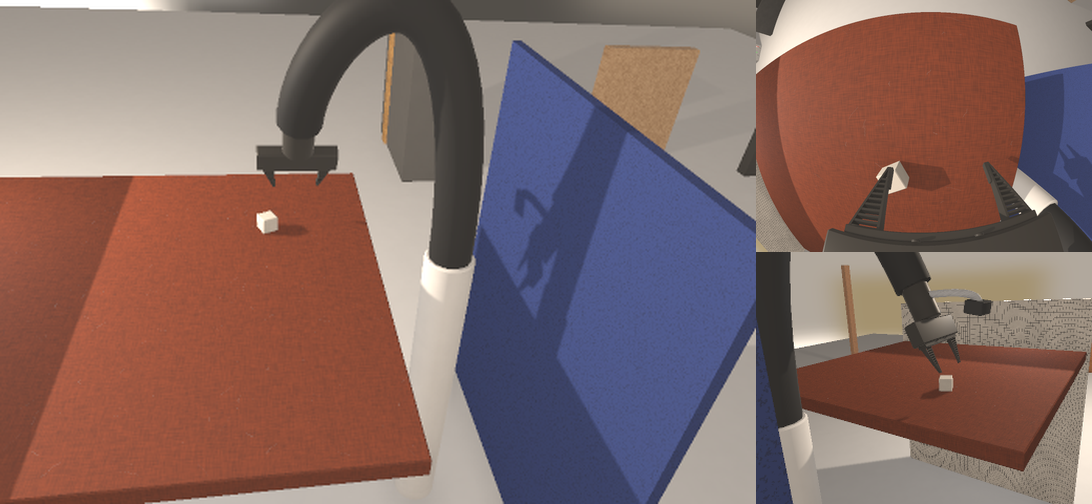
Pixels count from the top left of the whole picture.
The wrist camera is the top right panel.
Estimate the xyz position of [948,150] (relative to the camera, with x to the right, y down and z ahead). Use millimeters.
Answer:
(32, 32, 176)

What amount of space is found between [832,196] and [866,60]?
0.25m

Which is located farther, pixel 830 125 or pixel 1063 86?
pixel 1063 86

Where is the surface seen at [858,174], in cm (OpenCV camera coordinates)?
(-10.0, 7.3, 18.6)

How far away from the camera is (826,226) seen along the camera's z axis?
0.723 ft

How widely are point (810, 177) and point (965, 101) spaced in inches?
12.07

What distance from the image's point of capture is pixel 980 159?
17.7 centimetres

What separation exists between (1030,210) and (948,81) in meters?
0.16

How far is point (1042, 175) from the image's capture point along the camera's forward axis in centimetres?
38.7

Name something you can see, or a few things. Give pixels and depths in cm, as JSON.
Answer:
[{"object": "cube", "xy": [898, 176], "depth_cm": 15.3}]

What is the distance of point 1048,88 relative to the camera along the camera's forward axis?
36.0 cm

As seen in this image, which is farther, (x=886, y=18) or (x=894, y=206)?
(x=894, y=206)

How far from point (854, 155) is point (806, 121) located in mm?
111

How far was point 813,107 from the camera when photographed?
0.17 m

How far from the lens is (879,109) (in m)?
0.17

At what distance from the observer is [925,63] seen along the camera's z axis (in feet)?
0.52

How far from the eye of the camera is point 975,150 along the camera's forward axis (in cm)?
17.5

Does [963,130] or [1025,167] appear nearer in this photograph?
[963,130]
